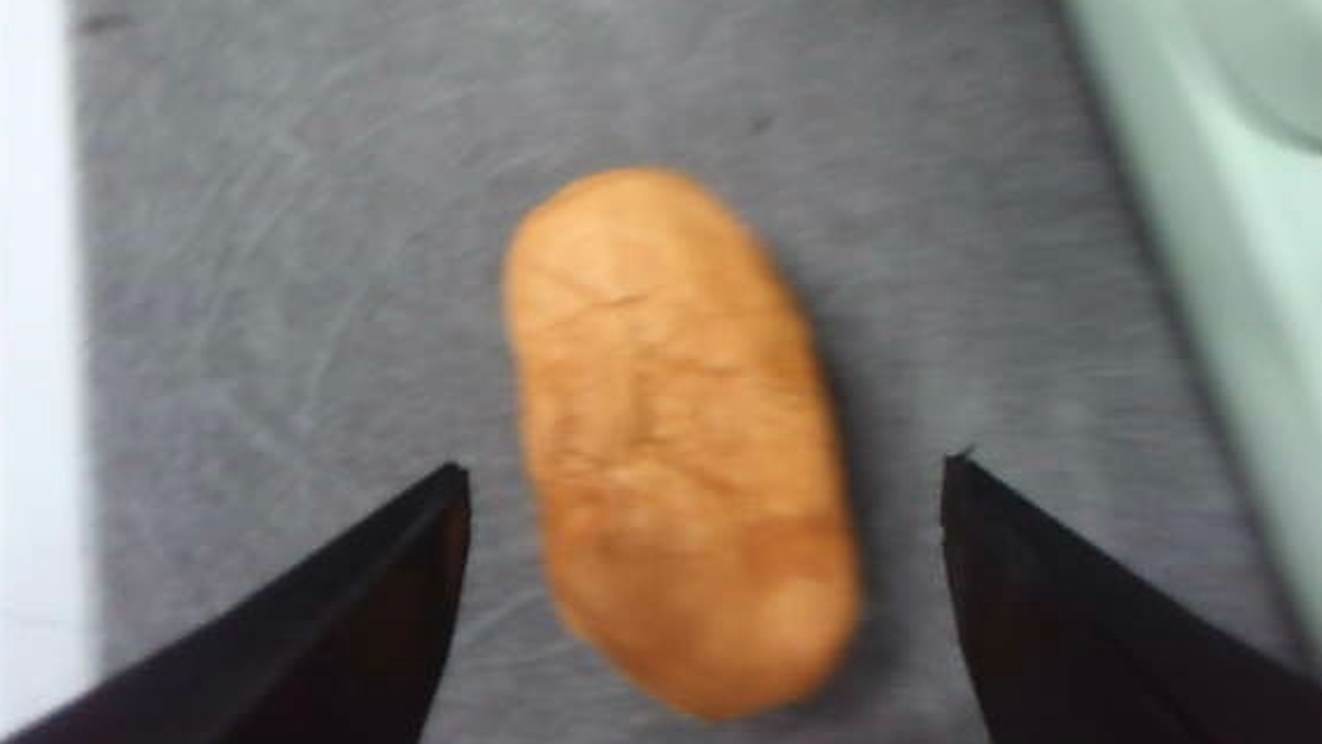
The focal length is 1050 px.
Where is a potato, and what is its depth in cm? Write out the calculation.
Position in the image: (681, 458)
Opposite edges: (627, 168), (732, 716)
Span in the image = sqrt((732 - 627)**2 + (716 - 168)**2) = 558 px
Actual span ~ 9.2 cm
Depth = focal length * actual span / span in the image = 1050 * 9.2 / 558 = 17.3 cm
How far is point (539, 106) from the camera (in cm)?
23.1
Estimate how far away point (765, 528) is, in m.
0.164
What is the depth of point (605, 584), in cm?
16.0
